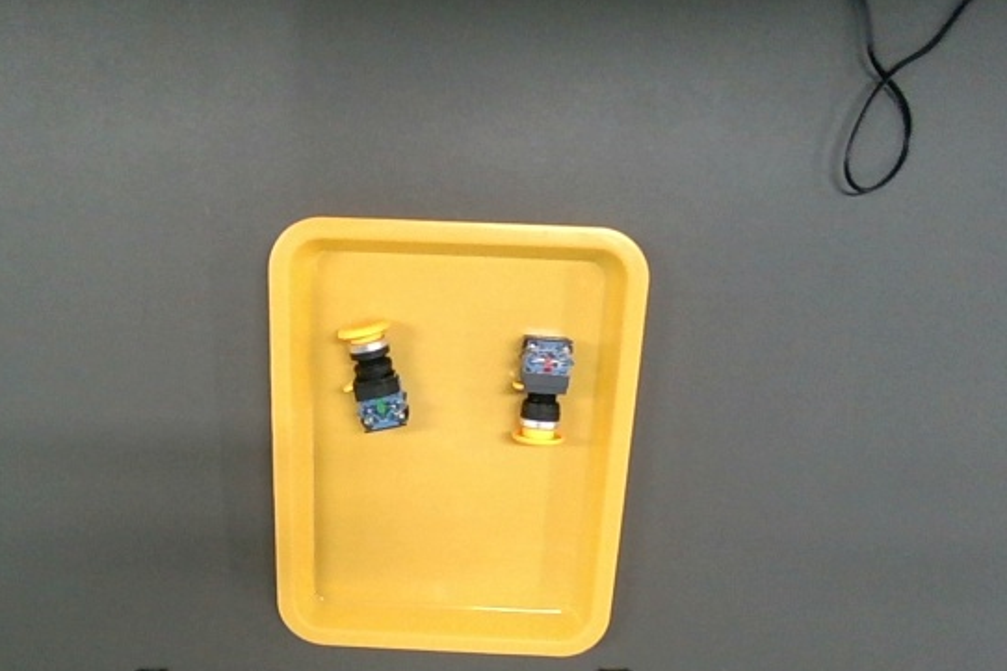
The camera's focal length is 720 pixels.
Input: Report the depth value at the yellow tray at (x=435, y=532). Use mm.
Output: I'd estimate 584 millimetres.
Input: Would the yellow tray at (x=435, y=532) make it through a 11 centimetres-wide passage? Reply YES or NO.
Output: NO
